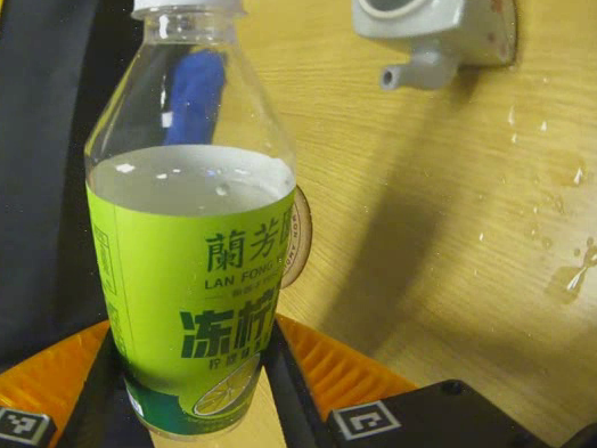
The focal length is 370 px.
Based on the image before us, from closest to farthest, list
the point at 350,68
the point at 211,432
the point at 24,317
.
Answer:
1. the point at 211,432
2. the point at 350,68
3. the point at 24,317

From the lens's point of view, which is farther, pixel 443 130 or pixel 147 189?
pixel 443 130

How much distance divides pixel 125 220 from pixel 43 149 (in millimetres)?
514

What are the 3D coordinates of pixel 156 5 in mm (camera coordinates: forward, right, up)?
(71, -32, 63)

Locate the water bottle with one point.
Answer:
(189, 213)

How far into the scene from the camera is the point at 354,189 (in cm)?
23.7

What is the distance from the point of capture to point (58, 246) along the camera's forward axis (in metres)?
0.537

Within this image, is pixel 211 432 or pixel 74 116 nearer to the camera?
pixel 211 432

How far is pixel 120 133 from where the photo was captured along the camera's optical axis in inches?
3.00

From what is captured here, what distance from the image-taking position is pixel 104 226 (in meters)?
0.083

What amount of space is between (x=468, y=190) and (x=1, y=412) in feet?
0.666

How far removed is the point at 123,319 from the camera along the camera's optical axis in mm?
97

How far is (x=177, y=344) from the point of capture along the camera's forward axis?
97 millimetres

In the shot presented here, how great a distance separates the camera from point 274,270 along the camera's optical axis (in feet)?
0.339

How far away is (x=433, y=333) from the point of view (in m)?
0.178

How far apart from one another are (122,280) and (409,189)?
0.160 metres

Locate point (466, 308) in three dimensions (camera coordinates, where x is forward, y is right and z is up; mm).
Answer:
(165, 87, -49)

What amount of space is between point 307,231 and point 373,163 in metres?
0.079
